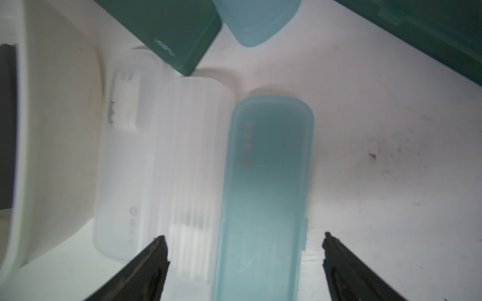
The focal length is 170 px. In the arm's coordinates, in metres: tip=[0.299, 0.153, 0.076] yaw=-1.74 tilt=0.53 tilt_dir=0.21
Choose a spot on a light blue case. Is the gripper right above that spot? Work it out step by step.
Light blue case: pixel (255, 19)
Going straight down, the gripper lands at: (257, 207)
Offset right in the picture ≈ -0.002 m
Offset up in the picture ≈ 0.164 m
Picture right, in the arm's axes = (cos(yaw), sin(yaw)) = (cos(-1.74), sin(-1.74)) = (-0.168, -0.986)
Picture up, in the arm's axes = (-sin(yaw), cos(yaw)) = (0.986, -0.168)
Move = offset right * picture right + offset up * picture up = -0.002 * (-0.168, -0.986) + 0.164 * (0.986, -0.168) = (0.162, -0.026) m
Goal = tip + move = (0.299, 0.153) + (0.162, -0.026) = (0.461, 0.127) m
Distance to move = sqrt(0.162^2 + (-0.026)^2) = 0.164 m
Lined up (within 0.02 m)? 0.164 >= 0.02, so no
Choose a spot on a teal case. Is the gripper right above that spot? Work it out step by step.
Teal case: pixel (266, 177)
Going straight down, the gripper lands at: (257, 207)
Offset right in the picture ≈ 0.009 m
Offset up in the picture ≈ 0.029 m
Picture right, in the arm's axes = (cos(yaw), sin(yaw)) = (cos(-1.74), sin(-1.74)) = (-0.168, -0.986)
Picture up, in the arm's axes = (-sin(yaw), cos(yaw)) = (0.986, -0.168)
Move = offset right * picture right + offset up * picture up = 0.009 * (-0.168, -0.986) + 0.029 * (0.986, -0.168) = (0.027, -0.014) m
Goal = tip + move = (0.299, 0.153) + (0.027, -0.014) = (0.326, 0.139) m
Distance to move = sqrt(0.027^2 + (-0.014)^2) = 0.030 m
Lined up (within 0.02 m)? 0.030 >= 0.02, so no
